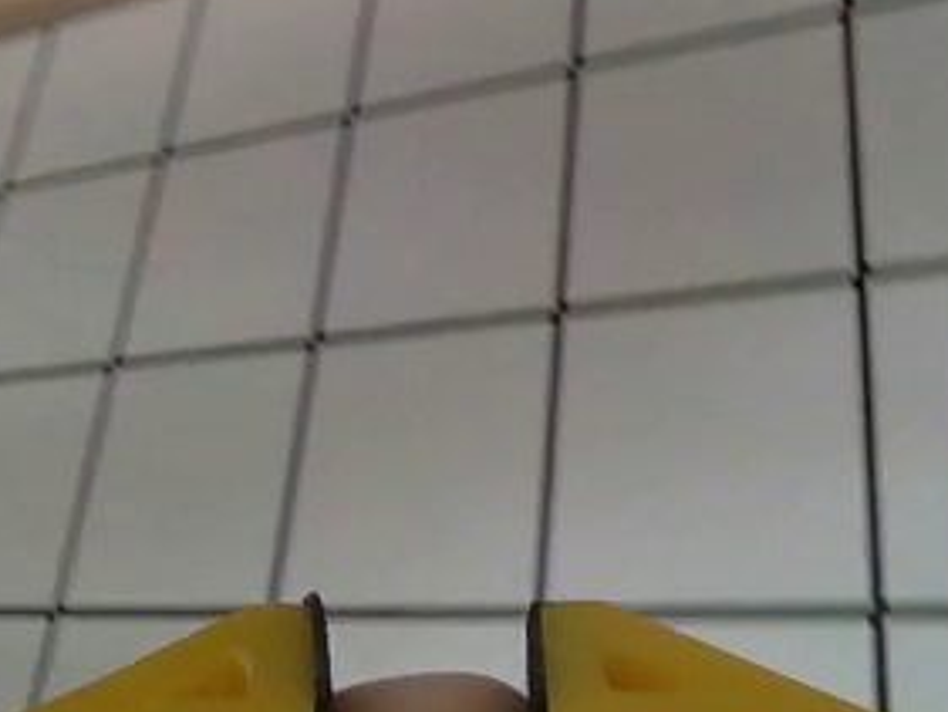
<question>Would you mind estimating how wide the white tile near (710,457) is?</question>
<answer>About 9.2 cm.</answer>
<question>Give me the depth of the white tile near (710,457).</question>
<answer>About 39.9 cm.</answer>
